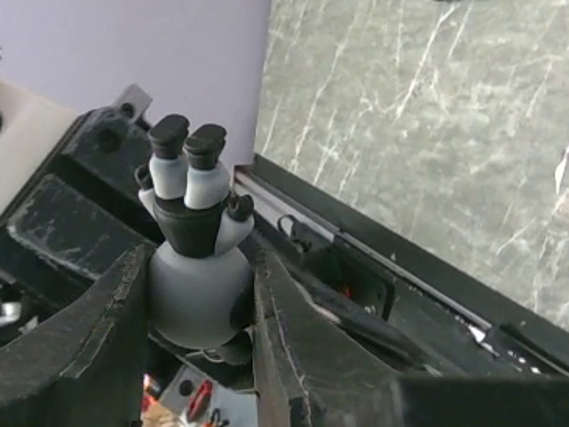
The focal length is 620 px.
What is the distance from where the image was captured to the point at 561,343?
1.648 feet

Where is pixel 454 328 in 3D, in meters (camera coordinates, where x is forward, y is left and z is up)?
(0.596, -0.157, -0.106)

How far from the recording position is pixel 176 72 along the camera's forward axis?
0.865 m

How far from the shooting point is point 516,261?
1.745 ft

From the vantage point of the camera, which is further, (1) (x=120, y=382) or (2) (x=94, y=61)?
(2) (x=94, y=61)

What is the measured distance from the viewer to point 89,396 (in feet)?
0.242

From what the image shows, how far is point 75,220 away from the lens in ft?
0.592

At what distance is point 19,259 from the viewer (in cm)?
18.4

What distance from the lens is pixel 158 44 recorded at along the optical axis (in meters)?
0.839

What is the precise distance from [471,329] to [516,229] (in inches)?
4.16

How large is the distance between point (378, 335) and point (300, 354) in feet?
0.296

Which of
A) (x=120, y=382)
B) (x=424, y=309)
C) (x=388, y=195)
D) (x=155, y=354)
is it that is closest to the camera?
(x=120, y=382)

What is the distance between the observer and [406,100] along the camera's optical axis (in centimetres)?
63.5

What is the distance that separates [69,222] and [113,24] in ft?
2.270

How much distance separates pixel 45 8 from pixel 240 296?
29.04 inches

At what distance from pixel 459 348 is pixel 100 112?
0.482 m

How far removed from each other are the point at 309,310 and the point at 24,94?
0.148 metres

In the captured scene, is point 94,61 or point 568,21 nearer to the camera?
point 568,21

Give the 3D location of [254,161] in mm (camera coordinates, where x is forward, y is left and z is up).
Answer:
(937, 47, 80)

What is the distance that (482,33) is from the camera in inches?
21.51

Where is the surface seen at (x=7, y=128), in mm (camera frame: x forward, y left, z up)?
(196, 93, 28)

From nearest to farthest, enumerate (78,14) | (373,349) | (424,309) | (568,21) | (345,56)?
(373,349), (568,21), (424,309), (345,56), (78,14)

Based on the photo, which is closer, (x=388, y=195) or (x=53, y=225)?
(x=53, y=225)
